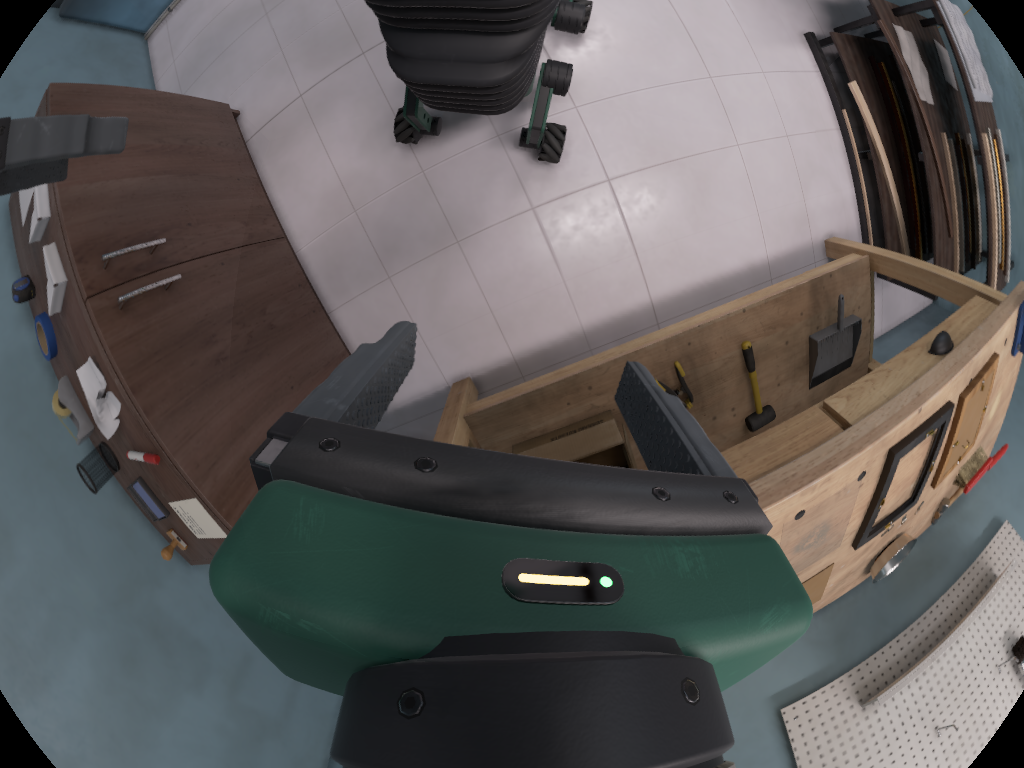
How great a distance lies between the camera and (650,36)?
0.689m

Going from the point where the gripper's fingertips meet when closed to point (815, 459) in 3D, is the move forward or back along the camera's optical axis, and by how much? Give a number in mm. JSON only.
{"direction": "forward", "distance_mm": 153}

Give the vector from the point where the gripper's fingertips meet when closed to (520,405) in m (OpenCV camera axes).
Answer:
(0.019, 0.071, 0.814)

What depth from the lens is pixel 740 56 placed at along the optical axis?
674mm

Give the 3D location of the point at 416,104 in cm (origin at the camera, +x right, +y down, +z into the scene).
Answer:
(-22.6, -66.1, 65.0)

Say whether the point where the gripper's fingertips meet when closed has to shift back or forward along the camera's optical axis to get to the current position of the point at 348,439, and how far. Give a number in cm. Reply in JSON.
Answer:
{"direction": "back", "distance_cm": 11.6}

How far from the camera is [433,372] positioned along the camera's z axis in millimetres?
1228

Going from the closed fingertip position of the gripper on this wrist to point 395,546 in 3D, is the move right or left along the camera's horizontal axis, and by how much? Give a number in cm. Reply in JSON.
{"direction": "left", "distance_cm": 2.2}

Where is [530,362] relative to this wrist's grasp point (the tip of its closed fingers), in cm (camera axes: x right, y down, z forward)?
(5.8, -6.1, 102.2)

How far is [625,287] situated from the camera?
108.5 cm

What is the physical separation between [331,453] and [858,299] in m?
1.474

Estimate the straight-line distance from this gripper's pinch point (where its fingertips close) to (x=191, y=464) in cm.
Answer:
66.6

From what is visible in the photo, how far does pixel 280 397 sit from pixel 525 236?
81.6 cm

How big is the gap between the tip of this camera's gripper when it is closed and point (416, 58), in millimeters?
541

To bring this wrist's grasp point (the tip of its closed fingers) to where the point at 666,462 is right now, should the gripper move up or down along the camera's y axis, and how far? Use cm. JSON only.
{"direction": "down", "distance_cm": 4.1}

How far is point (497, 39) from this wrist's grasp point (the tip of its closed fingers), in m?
0.515

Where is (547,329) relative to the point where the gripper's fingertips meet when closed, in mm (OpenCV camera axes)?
(111, -166, 969)

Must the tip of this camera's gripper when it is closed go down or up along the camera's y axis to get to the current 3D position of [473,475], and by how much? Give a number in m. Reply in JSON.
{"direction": "down", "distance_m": 0.029}

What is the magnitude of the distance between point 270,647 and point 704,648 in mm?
70

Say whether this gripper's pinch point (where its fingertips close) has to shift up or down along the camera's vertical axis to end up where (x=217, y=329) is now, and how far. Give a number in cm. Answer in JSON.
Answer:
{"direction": "up", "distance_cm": 11.0}
